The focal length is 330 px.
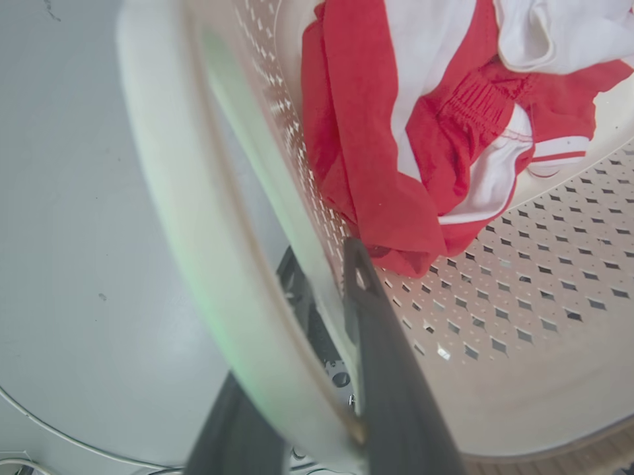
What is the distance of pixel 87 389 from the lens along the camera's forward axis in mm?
554

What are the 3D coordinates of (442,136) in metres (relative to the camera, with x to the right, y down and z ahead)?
(0.071, -0.057, 0.177)

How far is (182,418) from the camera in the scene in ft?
1.939

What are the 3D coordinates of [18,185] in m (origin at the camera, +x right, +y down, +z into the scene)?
(-0.417, -0.073, 0.459)

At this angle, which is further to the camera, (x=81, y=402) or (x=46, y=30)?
(x=81, y=402)

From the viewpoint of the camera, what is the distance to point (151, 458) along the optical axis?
0.616 metres

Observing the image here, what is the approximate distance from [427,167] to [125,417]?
0.664 m

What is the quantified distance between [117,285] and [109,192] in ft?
0.465

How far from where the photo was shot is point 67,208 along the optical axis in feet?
1.533

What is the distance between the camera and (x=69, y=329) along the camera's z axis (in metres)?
0.517

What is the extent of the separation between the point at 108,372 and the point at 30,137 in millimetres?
376

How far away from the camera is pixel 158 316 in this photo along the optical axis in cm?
52.6

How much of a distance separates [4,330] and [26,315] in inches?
1.88

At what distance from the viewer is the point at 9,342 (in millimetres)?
515

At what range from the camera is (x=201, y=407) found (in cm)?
58.5

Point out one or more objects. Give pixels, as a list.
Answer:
- white handle [190,231]

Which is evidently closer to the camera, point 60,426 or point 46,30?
point 46,30
